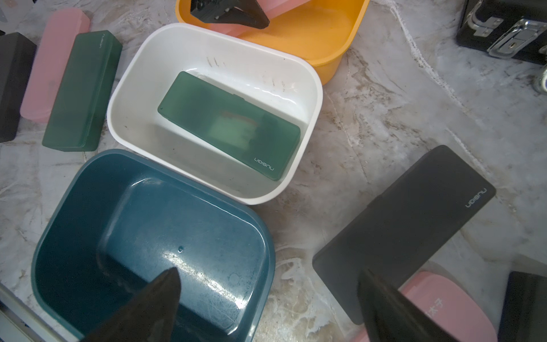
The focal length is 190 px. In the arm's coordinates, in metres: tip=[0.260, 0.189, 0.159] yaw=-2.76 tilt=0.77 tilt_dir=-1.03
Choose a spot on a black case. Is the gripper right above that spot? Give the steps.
Black case: at (491, 18)
Where the gripper would land: (287, 251)
Error right in the image ≈ 0.241 m
Error up in the image ≈ 0.244 m
Image right, in the arm's axes = (cos(yaw), sin(yaw)) = (cos(-2.76), sin(-2.76)) = (-0.928, -0.372)
Image up, in the arm's axes = (-sin(yaw), cos(yaw)) = (0.372, -0.928)
Move = error right · image right + error up · image up = 0.241 · (-0.928, -0.372) + 0.244 · (0.372, -0.928) = (-0.133, -0.316) m
Target = tip + move = (0.260, 0.189) + (-0.133, -0.316) = (0.127, -0.127) m
Distance to move = √((-0.133)² + (-0.316)²) = 0.343 m
Lined up (within 0.02 m)? 0.343 ≥ 0.02, so no
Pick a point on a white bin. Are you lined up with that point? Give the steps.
White bin: at (261, 74)
Where the gripper would land: (287, 251)
Error right in the image ≈ -0.030 m
Error up in the image ≈ 0.209 m
Image right, in the arm's axes = (cos(yaw), sin(yaw)) = (cos(-2.76), sin(-2.76)) = (-0.928, -0.372)
Image up, in the arm's axes = (-sin(yaw), cos(yaw)) = (0.372, -0.928)
Move = error right · image right + error up · image up = -0.030 · (-0.928, -0.372) + 0.209 · (0.372, -0.928) = (0.106, -0.183) m
Target = tip + move = (0.260, 0.189) + (0.106, -0.183) = (0.366, 0.006) m
Distance to move = √(0.106² + (-0.183)²) = 0.211 m
Lined up (within 0.02 m)? 0.211 ≥ 0.02, so no
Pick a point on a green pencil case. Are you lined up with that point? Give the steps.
Green pencil case: at (259, 138)
Where the gripper would land: (287, 251)
Error right in the image ≈ -0.031 m
Error up in the image ≈ 0.126 m
Image right, in the arm's axes = (cos(yaw), sin(yaw)) = (cos(-2.76), sin(-2.76)) = (-0.928, -0.372)
Image up, in the arm's axes = (-sin(yaw), cos(yaw)) = (0.372, -0.928)
Move = error right · image right + error up · image up = -0.031 · (-0.928, -0.372) + 0.126 · (0.372, -0.928) = (0.076, -0.105) m
Target = tip + move = (0.260, 0.189) + (0.076, -0.105) = (0.336, 0.084) m
Distance to move = √(0.076² + (-0.105)²) = 0.130 m
Lined up (within 0.02 m)? 0.130 ≥ 0.02, so no
